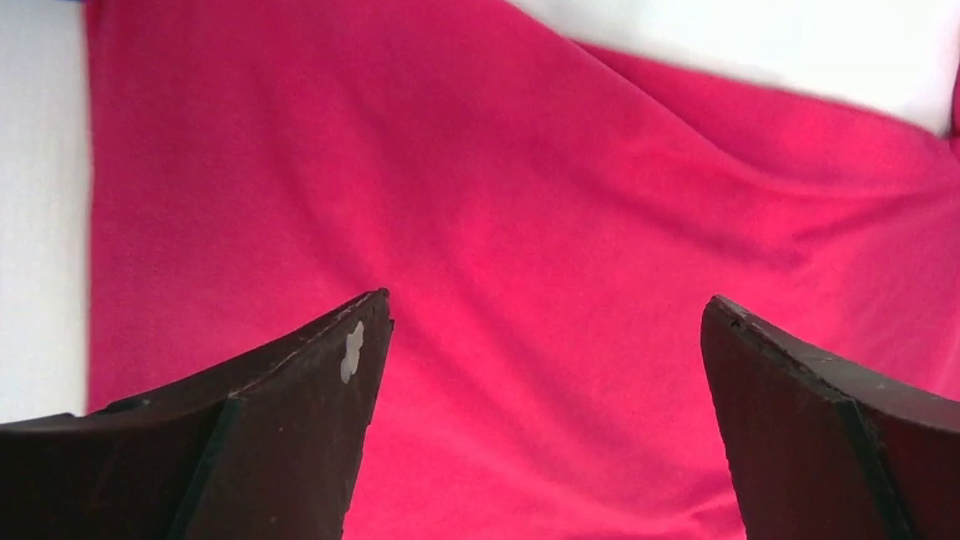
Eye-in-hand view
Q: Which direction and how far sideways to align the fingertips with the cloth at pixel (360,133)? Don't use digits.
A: Left: sixty-three millimetres.
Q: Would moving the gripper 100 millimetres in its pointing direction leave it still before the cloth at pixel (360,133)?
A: No.
